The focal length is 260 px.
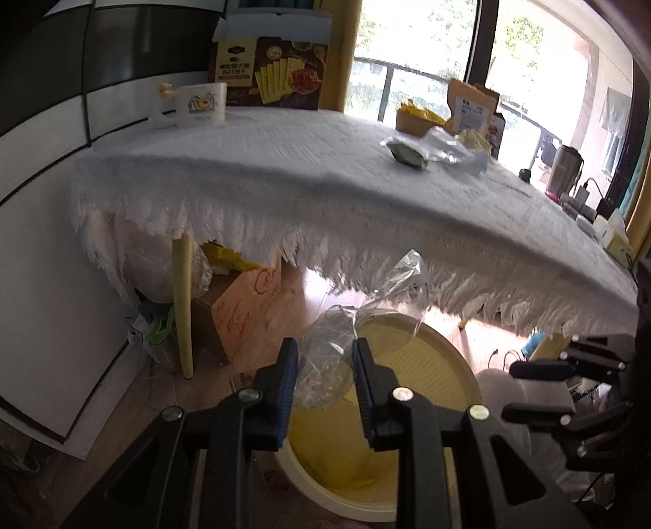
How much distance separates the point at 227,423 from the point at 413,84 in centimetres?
251.0

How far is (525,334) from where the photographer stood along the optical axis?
0.249 m

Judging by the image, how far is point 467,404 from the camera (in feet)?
0.738

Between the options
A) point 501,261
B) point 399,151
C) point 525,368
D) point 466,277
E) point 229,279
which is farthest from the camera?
point 229,279

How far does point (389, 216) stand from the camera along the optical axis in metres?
0.225

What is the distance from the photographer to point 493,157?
57.0 centimetres

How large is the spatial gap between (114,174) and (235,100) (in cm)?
46.5

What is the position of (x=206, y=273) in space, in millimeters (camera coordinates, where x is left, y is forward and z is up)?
(287, 577, -20)

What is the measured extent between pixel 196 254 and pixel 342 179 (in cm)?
44.7

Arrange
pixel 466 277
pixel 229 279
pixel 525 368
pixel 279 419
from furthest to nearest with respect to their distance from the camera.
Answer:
pixel 229 279 → pixel 466 277 → pixel 525 368 → pixel 279 419

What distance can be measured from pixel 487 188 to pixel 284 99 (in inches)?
22.55

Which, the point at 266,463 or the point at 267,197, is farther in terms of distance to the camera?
the point at 266,463

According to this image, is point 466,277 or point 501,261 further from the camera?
point 466,277

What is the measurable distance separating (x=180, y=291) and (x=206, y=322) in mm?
178

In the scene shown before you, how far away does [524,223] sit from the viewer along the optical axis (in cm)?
25.3

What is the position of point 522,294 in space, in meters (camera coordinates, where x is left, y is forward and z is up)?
(-0.221, 0.225, -0.029)

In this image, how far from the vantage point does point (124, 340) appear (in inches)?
23.74

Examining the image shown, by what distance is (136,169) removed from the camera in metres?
0.257

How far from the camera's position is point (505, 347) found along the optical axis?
3.247 ft

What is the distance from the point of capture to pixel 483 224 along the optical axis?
0.215 metres

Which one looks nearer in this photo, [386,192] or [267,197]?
[386,192]

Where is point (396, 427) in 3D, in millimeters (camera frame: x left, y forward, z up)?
(-23, 67, -51)

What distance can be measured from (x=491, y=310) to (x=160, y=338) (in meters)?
0.740
